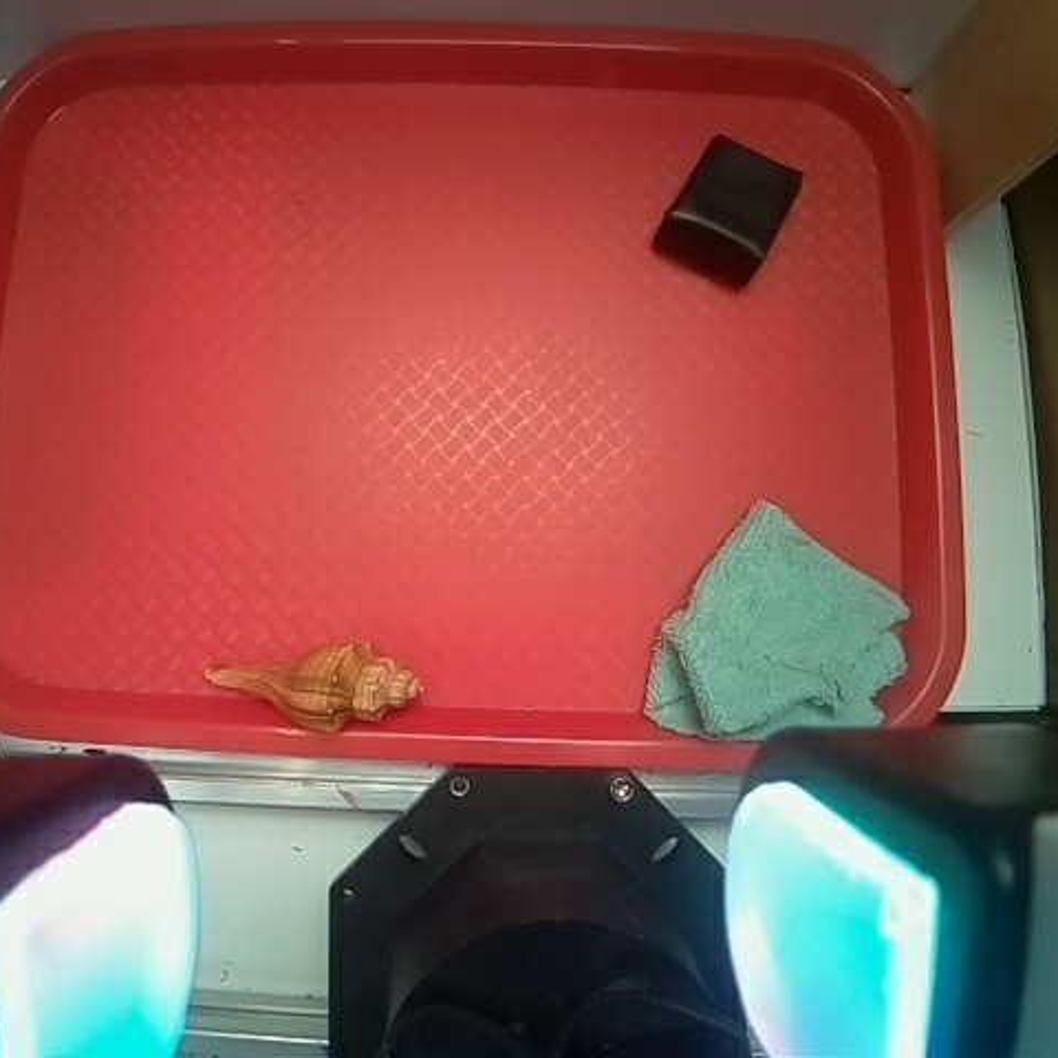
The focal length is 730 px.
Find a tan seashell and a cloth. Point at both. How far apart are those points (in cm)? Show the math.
Tan seashell: pixel (325, 686), depth ≈ 27.0 cm
Cloth: pixel (776, 629), depth ≈ 27.7 cm
Difference in the image plane ≈ 17.4 cm
Depth difference = 27.7 − 27.0 = 0.7 cm
Total distance = √(difference in the image plane² + depth difference²) = √(17.4² + 0.7²) = 17.4 cm
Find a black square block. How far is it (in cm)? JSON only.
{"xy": [730, 210], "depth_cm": 29.3}
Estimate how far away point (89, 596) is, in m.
0.30
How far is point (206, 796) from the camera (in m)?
0.29
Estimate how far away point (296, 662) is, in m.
0.29
